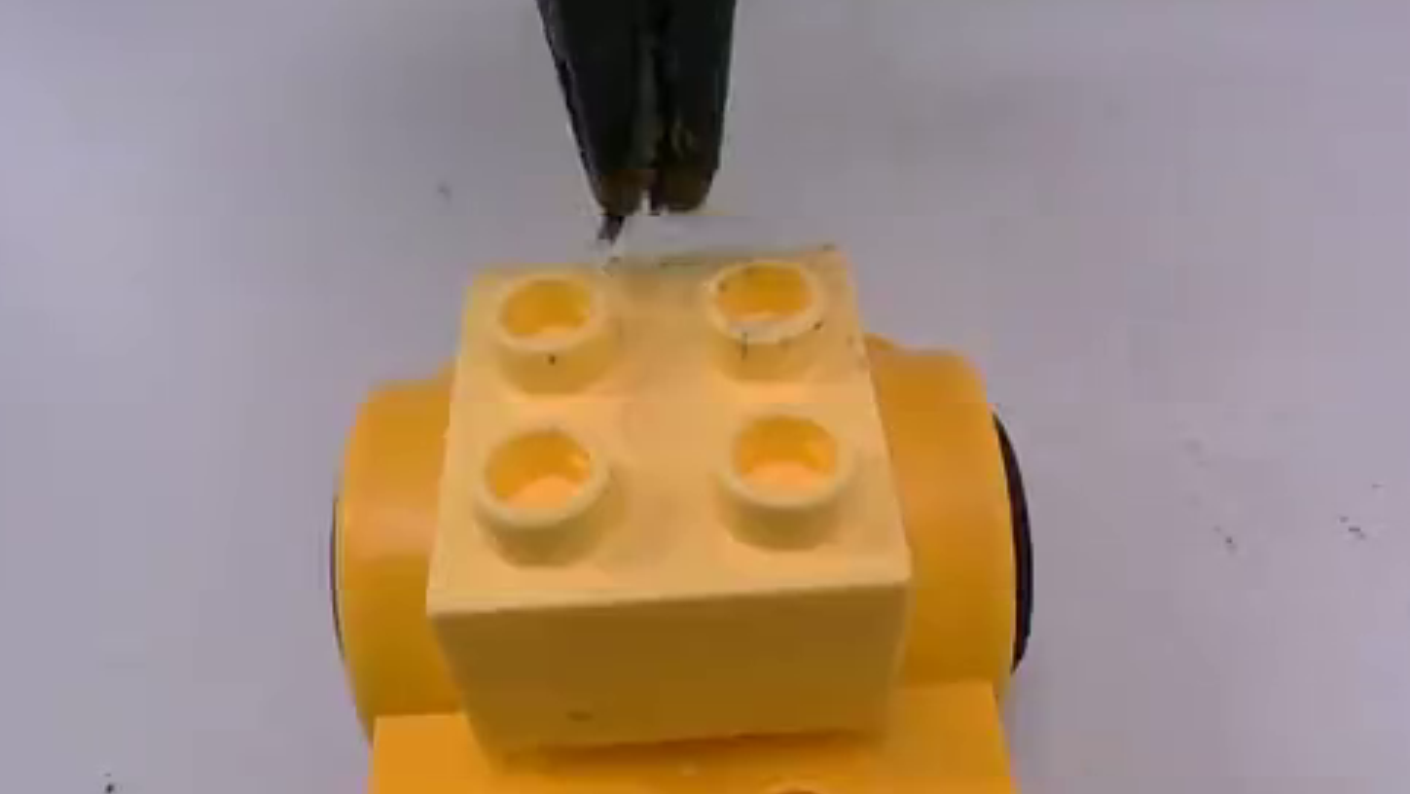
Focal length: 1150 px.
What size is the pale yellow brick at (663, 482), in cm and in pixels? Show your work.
True size ≈ 3.9 cm
Edge pixels: (652, 257), (677, 738)
Apparent size = √((677 - 652)² + (738 - 257)²) = 482 px
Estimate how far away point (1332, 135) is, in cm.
17.0
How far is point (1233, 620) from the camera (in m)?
0.121
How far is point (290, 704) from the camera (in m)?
0.118
